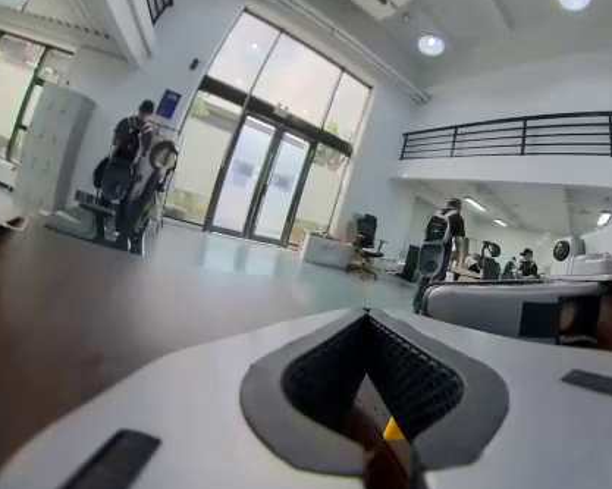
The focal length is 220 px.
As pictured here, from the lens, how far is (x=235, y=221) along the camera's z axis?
14.552 ft

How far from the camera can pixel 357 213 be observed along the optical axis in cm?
499.6

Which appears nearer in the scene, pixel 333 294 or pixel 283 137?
pixel 333 294

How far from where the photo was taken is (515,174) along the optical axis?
2.454m

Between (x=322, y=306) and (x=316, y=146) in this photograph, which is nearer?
(x=322, y=306)

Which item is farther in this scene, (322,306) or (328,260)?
(328,260)

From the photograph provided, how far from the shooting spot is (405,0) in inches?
86.07

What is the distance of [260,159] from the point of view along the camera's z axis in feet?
13.922

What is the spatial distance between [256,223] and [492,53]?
21.026ft

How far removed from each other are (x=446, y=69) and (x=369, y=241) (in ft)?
15.671

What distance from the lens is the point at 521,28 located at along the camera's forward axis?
5.823 ft

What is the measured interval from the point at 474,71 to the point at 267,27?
467.7 centimetres

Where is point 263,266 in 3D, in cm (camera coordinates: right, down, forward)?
(-60.3, 31.4, 326.3)

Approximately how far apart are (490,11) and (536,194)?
3.906 meters

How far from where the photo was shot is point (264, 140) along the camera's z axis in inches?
163.35

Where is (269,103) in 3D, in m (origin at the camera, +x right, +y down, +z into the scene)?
(-0.841, -2.694, 3.887)

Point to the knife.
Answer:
[394, 428]

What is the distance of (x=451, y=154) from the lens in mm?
3672
